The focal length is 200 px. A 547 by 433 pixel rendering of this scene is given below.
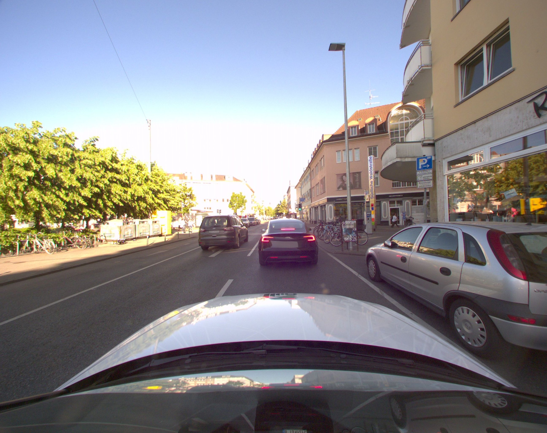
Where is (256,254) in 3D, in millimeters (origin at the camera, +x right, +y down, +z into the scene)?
(-859, 1585, 8472)

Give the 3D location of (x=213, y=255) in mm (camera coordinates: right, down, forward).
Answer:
(-2615, 1629, 8433)

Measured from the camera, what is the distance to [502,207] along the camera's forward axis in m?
6.29

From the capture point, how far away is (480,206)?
7.24 meters

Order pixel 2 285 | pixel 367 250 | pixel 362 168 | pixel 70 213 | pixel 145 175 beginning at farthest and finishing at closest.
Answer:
1. pixel 362 168
2. pixel 145 175
3. pixel 70 213
4. pixel 2 285
5. pixel 367 250

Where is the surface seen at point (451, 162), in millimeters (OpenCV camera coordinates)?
(6887, -2058, 8114)

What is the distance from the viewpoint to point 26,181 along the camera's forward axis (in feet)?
33.3

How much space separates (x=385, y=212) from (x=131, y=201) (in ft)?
86.1

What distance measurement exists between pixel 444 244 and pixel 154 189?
20.5 m

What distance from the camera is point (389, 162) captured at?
9239mm

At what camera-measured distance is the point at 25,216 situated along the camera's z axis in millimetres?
10100

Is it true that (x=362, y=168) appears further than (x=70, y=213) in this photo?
Yes

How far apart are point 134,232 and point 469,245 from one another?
60.8ft

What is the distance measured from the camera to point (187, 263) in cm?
703

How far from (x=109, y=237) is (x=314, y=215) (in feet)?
97.0

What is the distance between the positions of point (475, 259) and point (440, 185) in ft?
25.0

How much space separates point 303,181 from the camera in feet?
168

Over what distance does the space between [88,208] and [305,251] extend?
1471 cm

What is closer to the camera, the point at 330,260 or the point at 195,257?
the point at 330,260

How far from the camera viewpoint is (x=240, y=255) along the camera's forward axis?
8.42m

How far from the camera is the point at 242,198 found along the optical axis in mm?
54065

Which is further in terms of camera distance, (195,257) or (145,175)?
(145,175)

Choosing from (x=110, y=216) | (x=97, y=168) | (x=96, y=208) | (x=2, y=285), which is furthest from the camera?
(x=110, y=216)
